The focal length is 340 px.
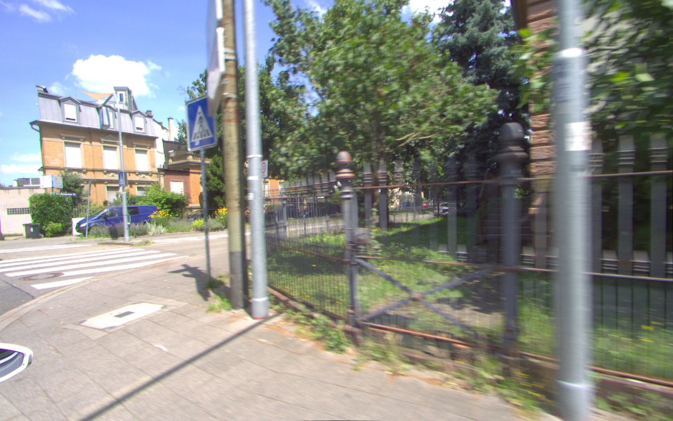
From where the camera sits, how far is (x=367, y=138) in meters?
4.81

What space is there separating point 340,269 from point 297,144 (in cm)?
208

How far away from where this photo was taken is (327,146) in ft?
16.5

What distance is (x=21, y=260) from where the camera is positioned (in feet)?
33.1

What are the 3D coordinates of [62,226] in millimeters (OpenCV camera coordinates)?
(-17871, 628, 22409)

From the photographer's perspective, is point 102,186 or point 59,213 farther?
point 102,186

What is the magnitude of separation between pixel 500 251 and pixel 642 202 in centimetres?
363

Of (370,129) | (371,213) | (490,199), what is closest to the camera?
(370,129)

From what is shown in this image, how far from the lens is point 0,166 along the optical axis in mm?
29382

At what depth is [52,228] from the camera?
72.4 ft

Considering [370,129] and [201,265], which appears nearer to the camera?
[370,129]

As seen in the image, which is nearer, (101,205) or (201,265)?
(201,265)

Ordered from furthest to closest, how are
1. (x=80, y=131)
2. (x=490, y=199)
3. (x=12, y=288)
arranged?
(x=80, y=131)
(x=490, y=199)
(x=12, y=288)

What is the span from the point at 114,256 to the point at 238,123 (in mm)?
8552

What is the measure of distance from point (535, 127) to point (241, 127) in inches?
177

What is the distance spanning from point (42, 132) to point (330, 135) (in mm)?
30836

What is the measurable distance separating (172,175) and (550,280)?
1369 inches

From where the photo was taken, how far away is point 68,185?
24.8 meters

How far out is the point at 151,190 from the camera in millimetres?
30692

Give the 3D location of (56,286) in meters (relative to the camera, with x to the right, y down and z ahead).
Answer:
(-5.61, 1.33, 6.88)

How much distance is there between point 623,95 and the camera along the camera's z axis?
290cm

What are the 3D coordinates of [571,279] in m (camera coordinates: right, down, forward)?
(2.95, 0.75, 4.32)

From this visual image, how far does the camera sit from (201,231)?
21412mm
